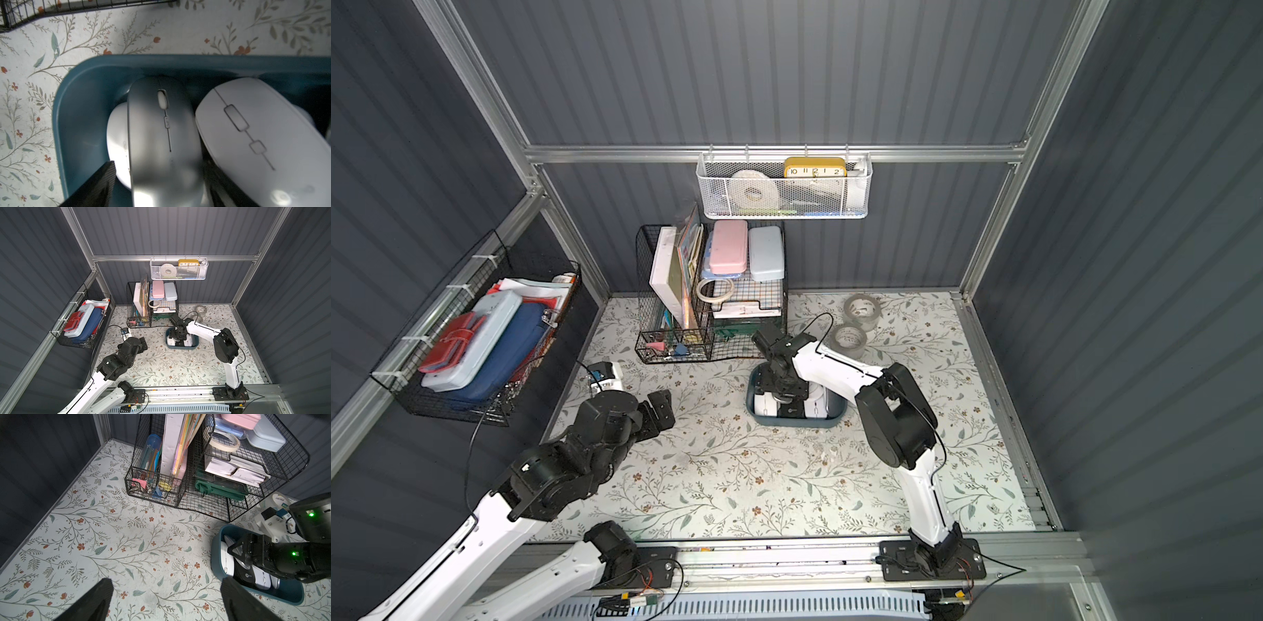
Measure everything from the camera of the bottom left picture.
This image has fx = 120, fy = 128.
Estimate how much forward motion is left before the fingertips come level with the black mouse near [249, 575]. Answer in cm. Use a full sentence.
The axial distance from the jaws to the black mouse near [249, 575] is 16 centimeters.
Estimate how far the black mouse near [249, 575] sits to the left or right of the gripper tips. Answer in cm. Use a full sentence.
The lateral shift required before the jaws line up with the black mouse near [249, 575] is 24 centimeters right.
